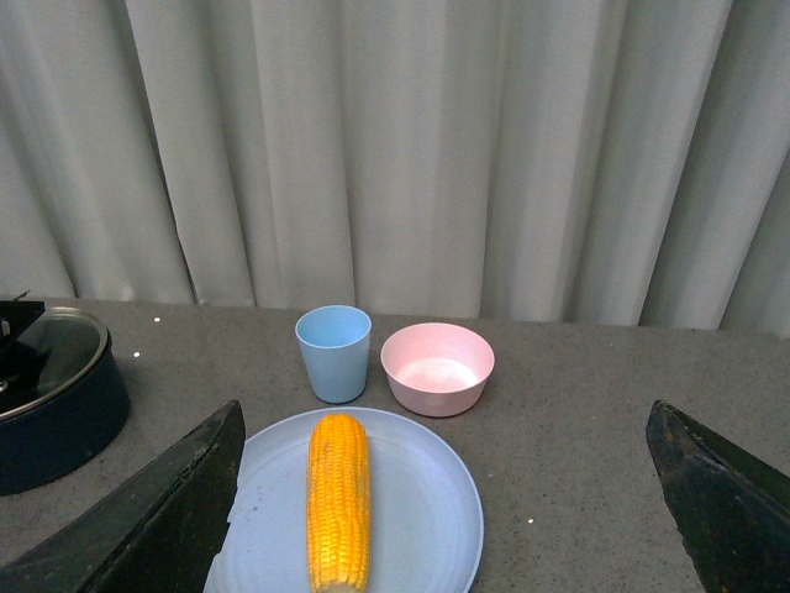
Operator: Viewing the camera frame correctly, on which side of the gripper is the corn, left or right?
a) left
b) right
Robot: a)
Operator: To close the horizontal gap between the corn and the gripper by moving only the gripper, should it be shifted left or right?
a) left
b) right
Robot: a)
